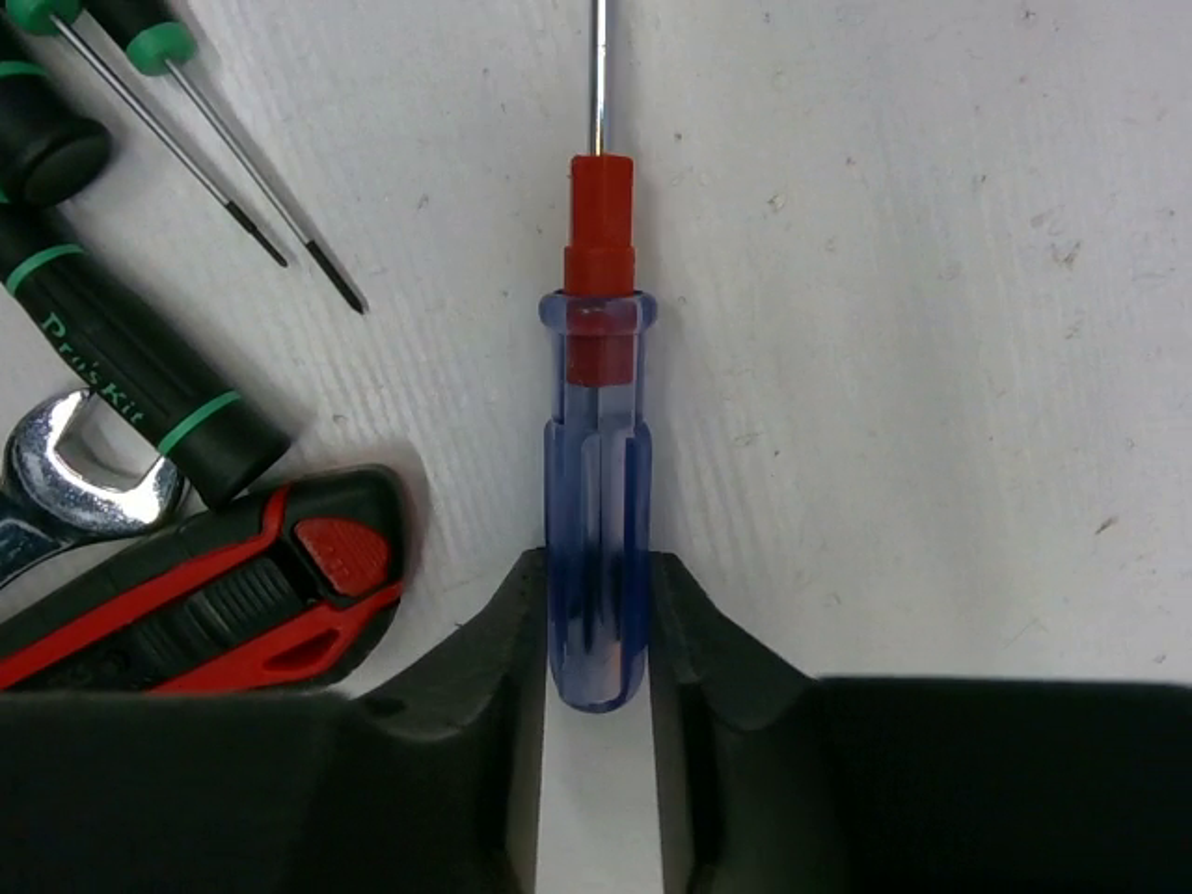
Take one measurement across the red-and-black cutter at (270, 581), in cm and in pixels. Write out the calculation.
Physical size ≈ 6.9 cm
Opposite edges: (36, 604), (403, 569)
Apparent size = sqrt((403 - 36)^2 + (604 - 569)^2) = 369 px
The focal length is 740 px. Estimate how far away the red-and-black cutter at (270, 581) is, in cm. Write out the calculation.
Distance = focal length * physical size / apparent size = 740 * 6.9 / 369 = 13.8 cm
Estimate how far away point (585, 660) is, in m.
0.15
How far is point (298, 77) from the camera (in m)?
0.12
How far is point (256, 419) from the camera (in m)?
0.13
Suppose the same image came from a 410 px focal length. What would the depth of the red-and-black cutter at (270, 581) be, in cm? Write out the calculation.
Distance = focal length * physical size / apparent size = 410 * 6.9 / 369 = 7.7 cm
